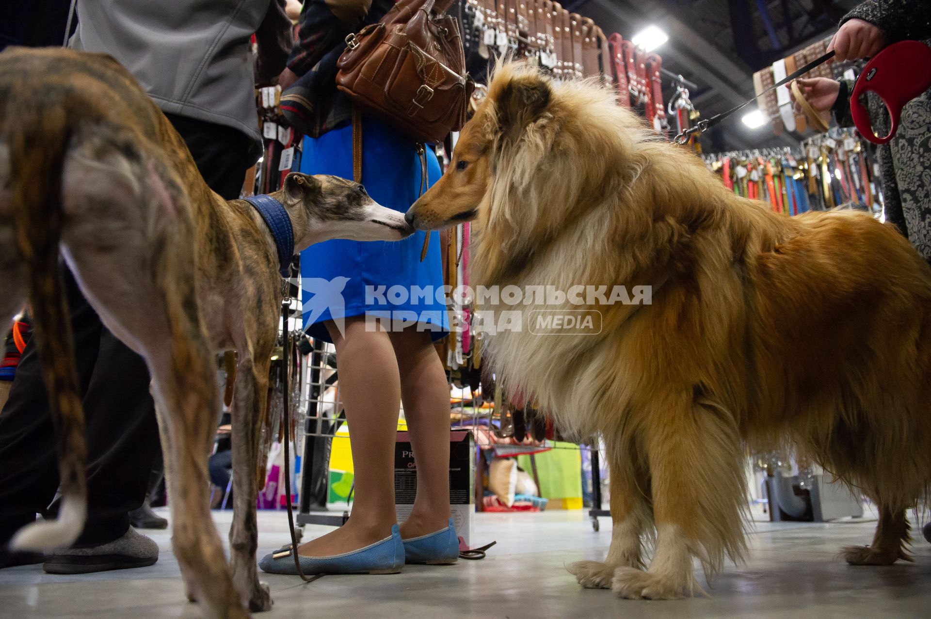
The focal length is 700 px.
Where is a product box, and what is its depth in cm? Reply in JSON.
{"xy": [455, 480], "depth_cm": 166.8}
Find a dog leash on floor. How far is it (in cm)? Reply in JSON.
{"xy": [287, 419], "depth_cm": 104.5}
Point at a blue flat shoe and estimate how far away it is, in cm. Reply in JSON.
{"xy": [345, 561], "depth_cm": 113.3}
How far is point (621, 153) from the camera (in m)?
1.125
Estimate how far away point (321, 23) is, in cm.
134.0
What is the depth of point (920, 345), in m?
1.103
